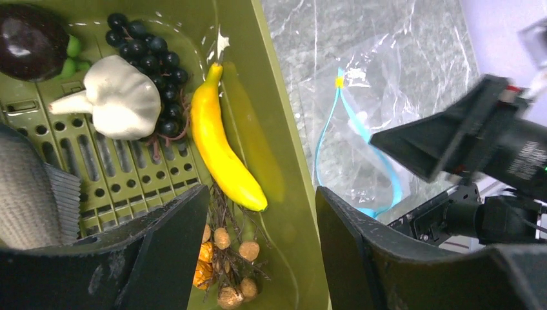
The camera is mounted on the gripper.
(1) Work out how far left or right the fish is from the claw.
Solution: From here, 205 millimetres left.
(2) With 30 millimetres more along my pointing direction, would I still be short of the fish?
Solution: Yep
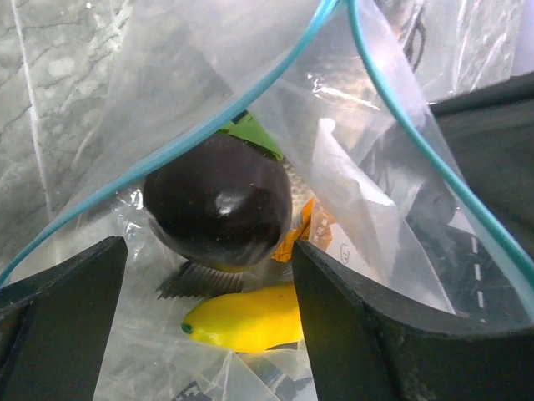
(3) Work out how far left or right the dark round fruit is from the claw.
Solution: From here, 4 millimetres right.
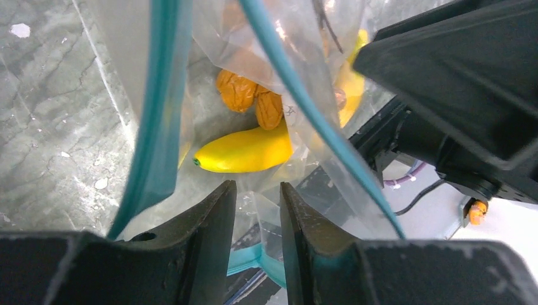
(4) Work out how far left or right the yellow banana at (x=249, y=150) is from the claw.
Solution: From here, 8 millimetres left.
